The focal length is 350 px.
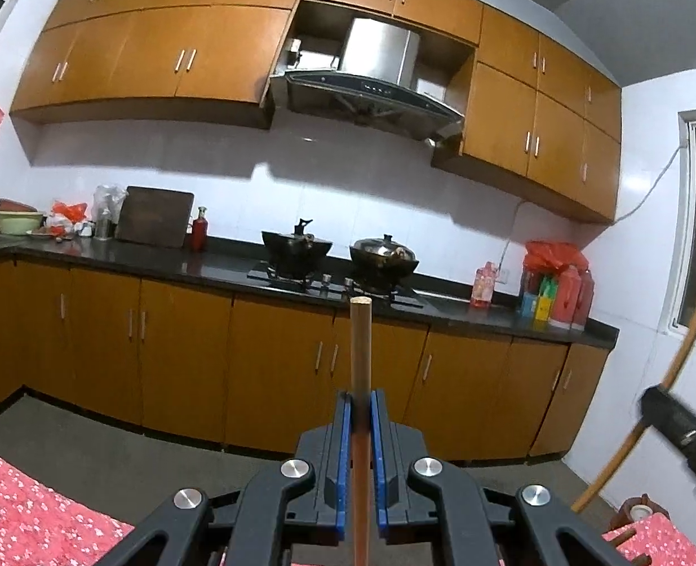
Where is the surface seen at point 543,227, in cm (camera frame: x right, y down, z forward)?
(124.3, -37.9, 196.3)

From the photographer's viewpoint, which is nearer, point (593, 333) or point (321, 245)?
point (321, 245)

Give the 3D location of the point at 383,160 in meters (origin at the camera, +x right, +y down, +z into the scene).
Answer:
(0.185, -0.656, 1.783)

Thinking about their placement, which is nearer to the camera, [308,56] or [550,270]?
[308,56]

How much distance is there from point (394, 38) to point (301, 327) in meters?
1.422

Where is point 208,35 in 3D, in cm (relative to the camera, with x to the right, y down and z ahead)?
(-64.6, -115.0, 120.8)

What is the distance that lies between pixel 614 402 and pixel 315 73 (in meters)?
2.174

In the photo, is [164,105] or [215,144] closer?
[164,105]

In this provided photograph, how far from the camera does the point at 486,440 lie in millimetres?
1478

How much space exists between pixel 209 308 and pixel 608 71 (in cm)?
270.2

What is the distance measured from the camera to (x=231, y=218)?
1.715 m

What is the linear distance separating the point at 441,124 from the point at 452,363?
1084 millimetres

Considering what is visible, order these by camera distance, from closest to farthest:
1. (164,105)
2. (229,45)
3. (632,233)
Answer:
(229,45), (164,105), (632,233)

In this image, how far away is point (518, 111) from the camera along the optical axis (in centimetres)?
145.8

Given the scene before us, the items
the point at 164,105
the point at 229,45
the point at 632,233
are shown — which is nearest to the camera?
the point at 229,45

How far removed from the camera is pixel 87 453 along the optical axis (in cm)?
99.4

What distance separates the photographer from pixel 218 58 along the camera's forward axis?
1240 millimetres

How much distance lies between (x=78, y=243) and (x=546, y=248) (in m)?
2.565

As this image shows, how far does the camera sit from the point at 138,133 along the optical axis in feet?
5.166

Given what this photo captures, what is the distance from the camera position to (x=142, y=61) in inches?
46.48

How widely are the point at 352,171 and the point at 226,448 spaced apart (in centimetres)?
148.2

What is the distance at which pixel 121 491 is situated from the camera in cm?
88.6

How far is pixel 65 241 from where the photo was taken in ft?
4.247
